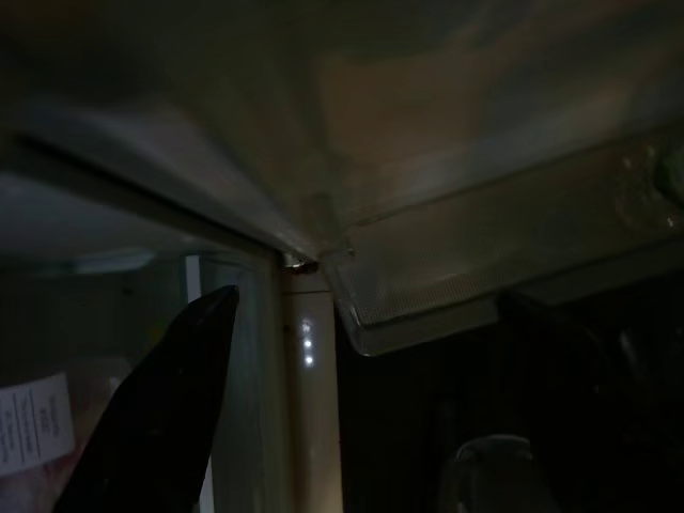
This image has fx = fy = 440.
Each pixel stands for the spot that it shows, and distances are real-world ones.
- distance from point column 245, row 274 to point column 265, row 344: 123 mm
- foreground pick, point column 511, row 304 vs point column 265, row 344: Point column 511, row 304
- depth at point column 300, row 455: 664 mm
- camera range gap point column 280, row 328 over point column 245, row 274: 121 mm
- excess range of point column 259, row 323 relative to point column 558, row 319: 530 mm
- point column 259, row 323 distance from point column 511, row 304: 548 mm
